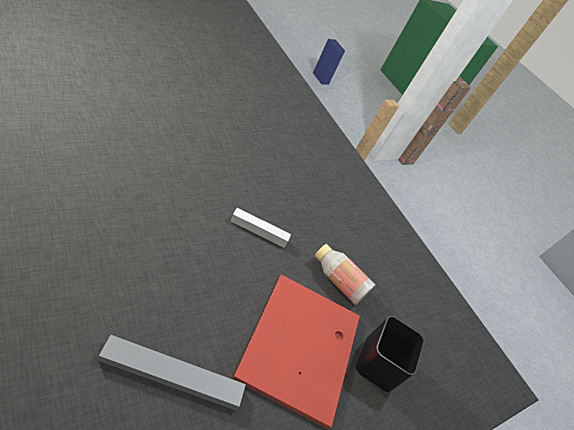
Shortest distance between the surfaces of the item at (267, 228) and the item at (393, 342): 20.6 centimeters
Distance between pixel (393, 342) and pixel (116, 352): 41.8 centimeters
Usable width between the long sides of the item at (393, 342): 6.2 centimeters
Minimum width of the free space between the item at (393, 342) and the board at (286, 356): 1.6 centimeters
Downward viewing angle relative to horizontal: 43°
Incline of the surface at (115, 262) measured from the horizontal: 0°
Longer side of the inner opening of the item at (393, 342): 7.5 centimeters
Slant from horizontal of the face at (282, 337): 0°
